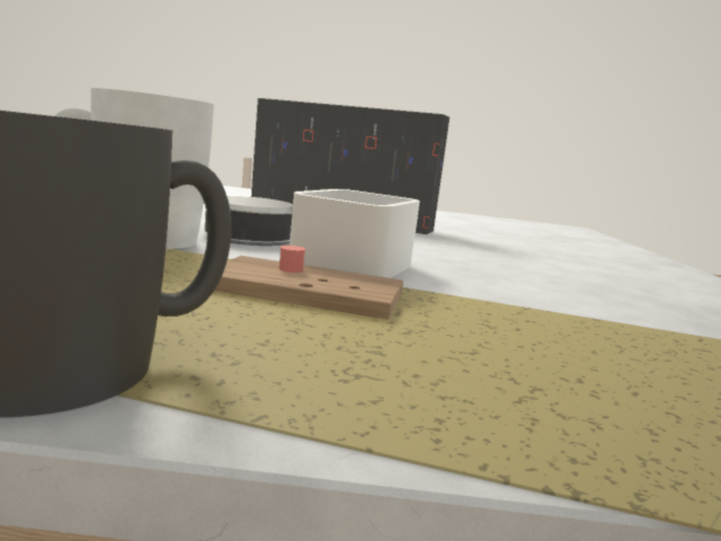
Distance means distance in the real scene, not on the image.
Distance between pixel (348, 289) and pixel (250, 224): 0.18 m
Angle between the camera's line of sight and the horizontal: 12 deg
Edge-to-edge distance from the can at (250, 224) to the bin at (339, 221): 0.04 m
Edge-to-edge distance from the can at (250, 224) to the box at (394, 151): 0.17 m
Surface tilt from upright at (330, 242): 0 deg
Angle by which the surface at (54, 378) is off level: 83 deg
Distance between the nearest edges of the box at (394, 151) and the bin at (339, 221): 0.20 m
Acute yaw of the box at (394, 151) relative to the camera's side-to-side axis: 22 deg
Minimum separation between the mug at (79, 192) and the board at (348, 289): 0.09 m
